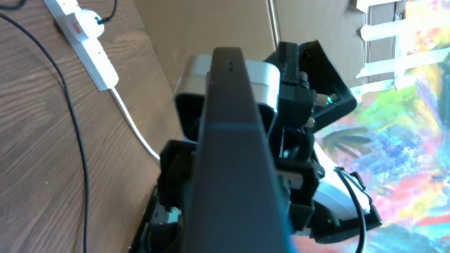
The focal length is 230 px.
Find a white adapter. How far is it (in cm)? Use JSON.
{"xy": [77, 20], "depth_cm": 39.6}
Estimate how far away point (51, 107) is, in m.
0.36
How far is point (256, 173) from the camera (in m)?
0.05
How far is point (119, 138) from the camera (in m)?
0.52
